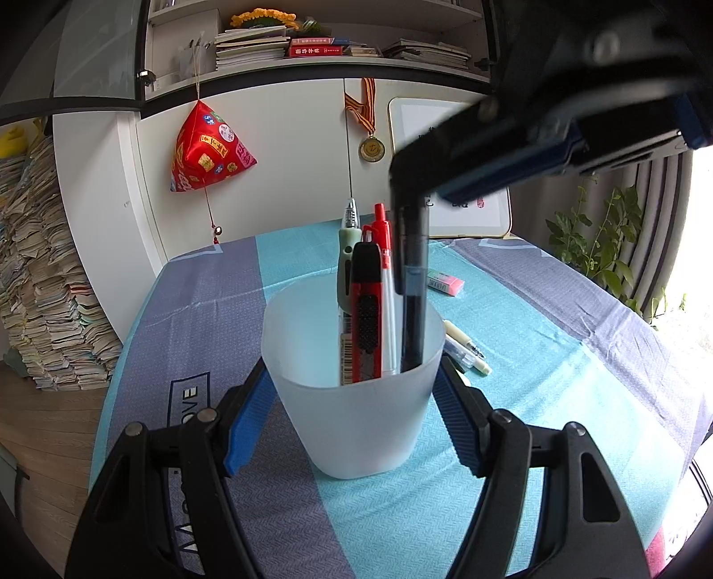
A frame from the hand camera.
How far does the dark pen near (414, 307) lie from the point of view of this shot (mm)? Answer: 105 mm
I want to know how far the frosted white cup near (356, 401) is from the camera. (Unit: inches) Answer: 3.3 in
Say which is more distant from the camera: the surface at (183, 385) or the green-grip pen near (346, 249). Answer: the surface at (183, 385)
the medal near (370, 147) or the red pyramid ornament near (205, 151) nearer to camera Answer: the red pyramid ornament
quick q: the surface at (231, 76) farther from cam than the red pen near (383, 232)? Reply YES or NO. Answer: YES
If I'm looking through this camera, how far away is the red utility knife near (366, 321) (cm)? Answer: 11.7 cm
